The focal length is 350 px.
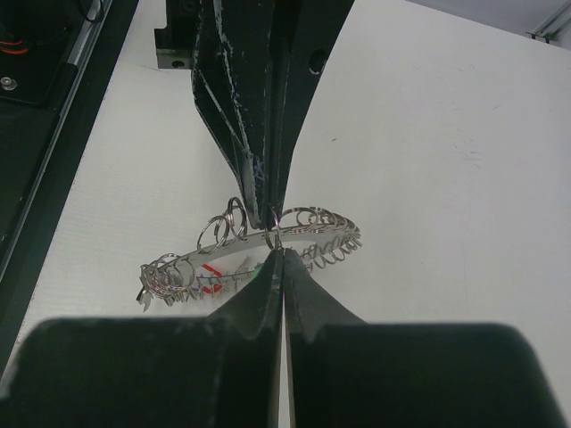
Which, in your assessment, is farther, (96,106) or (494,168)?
(494,168)

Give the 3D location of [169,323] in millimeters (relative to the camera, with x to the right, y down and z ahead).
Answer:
(-12, 11, 35)

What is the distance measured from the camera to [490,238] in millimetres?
437

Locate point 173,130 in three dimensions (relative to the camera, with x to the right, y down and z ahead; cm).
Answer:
(-12.6, -9.8, 38.6)

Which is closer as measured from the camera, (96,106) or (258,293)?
(258,293)

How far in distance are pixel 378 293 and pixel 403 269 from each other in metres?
0.04

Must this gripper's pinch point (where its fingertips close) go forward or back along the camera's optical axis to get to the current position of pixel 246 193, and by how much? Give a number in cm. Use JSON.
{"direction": "forward", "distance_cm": 2.4}

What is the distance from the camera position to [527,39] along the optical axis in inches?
23.48

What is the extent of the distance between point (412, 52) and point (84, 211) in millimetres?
492

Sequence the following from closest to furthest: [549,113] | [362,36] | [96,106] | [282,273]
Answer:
[282,273] → [96,106] → [362,36] → [549,113]

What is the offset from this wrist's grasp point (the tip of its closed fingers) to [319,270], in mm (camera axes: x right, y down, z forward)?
(37, 38, 222)

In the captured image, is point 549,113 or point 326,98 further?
point 549,113

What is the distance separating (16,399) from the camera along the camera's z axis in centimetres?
2.9

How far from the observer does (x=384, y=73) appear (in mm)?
491

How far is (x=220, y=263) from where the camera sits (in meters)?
0.35

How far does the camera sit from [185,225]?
0.35 m

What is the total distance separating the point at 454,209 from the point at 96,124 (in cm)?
43.1

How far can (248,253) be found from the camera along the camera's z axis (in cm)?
35.9

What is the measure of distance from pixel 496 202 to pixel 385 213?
0.17 m

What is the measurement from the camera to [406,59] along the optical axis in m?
0.51

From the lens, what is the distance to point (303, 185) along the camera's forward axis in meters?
0.40

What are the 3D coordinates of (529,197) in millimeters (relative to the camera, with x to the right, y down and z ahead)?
(334, -29, 475)

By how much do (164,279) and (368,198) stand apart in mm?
281

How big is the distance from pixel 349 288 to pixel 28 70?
41.1 centimetres

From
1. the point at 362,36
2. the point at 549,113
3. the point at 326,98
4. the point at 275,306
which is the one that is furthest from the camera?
the point at 549,113

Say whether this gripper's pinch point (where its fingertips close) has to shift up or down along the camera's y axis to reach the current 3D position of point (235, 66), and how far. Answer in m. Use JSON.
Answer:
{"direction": "up", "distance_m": 0.074}

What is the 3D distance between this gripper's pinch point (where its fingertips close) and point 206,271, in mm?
211
